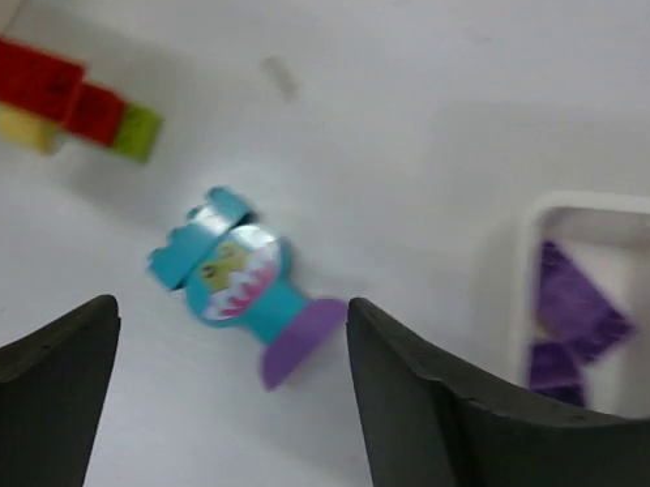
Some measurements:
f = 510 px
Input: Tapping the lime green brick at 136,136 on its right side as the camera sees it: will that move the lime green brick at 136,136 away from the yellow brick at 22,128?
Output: no
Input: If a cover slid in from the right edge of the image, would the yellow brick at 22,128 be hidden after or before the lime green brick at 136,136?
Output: after
